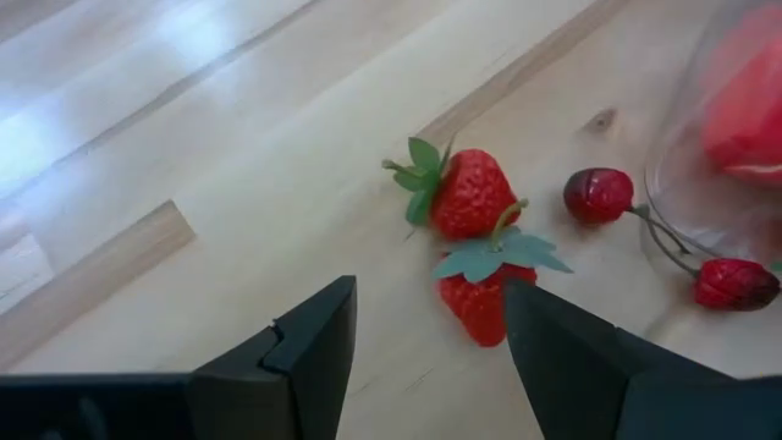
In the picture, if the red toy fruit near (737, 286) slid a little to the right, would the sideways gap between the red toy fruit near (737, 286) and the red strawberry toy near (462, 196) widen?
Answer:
yes
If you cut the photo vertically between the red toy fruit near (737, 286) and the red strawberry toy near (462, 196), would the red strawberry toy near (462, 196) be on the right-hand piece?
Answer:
no
